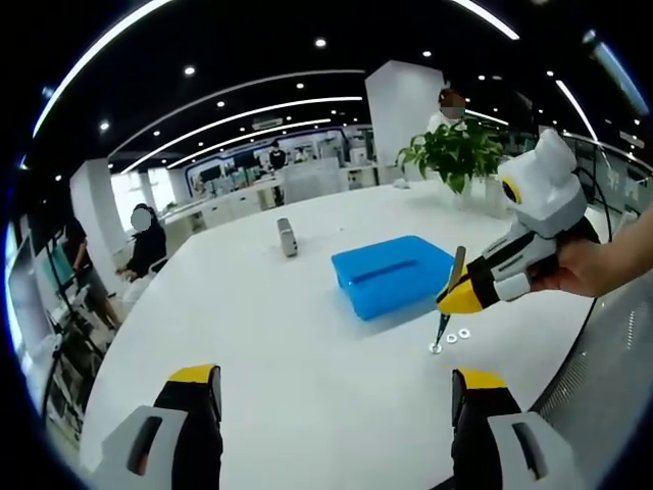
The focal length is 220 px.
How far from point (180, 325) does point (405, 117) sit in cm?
329.1

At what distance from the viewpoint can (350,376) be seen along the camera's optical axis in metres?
0.221

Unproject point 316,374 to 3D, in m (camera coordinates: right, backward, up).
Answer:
(-0.026, -0.229, -0.128)

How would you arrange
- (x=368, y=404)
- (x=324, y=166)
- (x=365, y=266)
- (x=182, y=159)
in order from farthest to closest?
1. (x=182, y=159)
2. (x=324, y=166)
3. (x=365, y=266)
4. (x=368, y=404)

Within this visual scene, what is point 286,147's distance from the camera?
178.15 inches

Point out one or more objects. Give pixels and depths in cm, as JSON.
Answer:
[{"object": "washers", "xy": [452, 337], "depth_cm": 23.7}, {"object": "blue container", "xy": [383, 301], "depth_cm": 28.5}, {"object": "tweezers", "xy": [459, 263], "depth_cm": 18.6}]

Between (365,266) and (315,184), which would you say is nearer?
(365,266)

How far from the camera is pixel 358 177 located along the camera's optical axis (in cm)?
372.2

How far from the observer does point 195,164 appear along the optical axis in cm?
429.4

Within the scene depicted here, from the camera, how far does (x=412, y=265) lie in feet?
1.285

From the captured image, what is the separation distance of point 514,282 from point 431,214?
0.554 meters

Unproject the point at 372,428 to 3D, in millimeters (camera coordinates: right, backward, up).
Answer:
(32, -162, -156)

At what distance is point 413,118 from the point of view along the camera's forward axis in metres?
2.351

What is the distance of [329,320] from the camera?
308mm

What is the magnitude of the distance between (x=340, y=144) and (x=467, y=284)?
5463mm

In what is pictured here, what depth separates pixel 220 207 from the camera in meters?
2.230

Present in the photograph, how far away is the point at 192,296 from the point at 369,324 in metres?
0.410

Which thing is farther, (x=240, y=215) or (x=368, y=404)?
(x=240, y=215)
